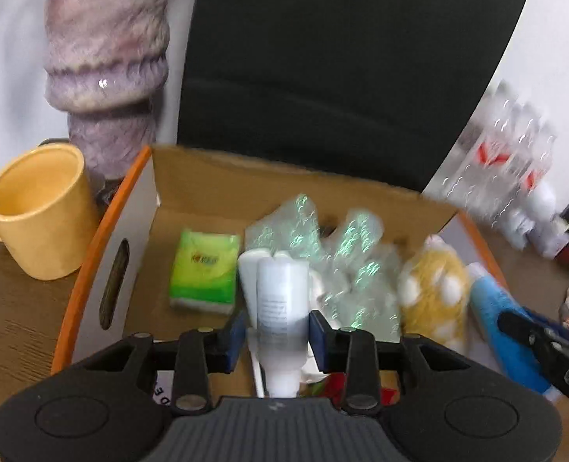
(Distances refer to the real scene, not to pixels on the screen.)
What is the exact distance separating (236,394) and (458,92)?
0.29 m

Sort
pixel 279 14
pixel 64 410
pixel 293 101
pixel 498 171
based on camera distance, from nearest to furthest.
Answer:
pixel 64 410 → pixel 279 14 → pixel 293 101 → pixel 498 171

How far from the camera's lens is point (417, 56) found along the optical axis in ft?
0.60

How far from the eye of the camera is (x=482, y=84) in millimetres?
189

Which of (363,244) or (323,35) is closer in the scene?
(323,35)

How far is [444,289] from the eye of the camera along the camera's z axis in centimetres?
18.2

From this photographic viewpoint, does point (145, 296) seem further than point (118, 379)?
Yes

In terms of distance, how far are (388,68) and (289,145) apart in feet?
0.36

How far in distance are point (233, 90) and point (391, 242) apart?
8.98 inches

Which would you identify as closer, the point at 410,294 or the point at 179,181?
the point at 410,294

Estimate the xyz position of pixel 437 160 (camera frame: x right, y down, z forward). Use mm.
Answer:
(150, -70, 255)

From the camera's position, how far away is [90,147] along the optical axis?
0.24 meters

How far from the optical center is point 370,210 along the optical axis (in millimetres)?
275

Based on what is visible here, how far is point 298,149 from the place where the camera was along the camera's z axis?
0.25m

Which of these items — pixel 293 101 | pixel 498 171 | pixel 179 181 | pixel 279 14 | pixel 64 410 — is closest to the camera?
pixel 64 410

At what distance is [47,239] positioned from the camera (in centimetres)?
15.9

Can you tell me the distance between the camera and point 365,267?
0.742ft

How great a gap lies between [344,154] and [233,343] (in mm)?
203

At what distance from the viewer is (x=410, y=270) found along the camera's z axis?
0.20 m

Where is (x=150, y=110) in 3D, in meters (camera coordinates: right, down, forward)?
(-0.141, -0.129, 0.268)

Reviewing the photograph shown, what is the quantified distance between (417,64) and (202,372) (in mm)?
244

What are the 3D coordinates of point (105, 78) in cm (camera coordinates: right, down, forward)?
(-14.7, -12.9, 18.7)

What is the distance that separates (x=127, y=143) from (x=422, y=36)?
0.937ft
